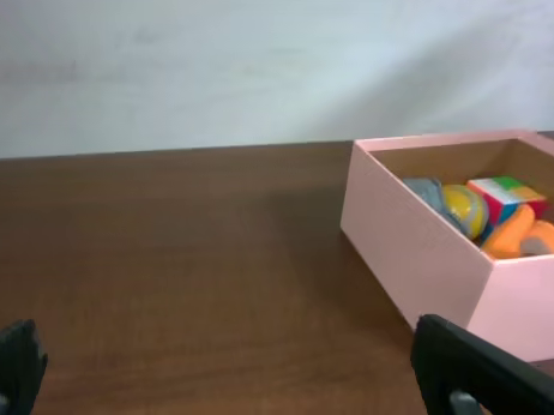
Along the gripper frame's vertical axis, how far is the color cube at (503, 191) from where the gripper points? 9.1 cm down.
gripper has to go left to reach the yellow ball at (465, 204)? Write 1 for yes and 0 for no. 0
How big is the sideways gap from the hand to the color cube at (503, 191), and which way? 27.4 cm to the right.
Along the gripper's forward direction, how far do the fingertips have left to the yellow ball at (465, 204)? 25.7 cm.
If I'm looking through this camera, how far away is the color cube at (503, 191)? 38.9 cm.
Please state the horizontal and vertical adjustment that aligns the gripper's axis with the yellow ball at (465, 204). 22.2 cm to the right and 9.2 cm down.
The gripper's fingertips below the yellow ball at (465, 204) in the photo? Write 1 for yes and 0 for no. 1.
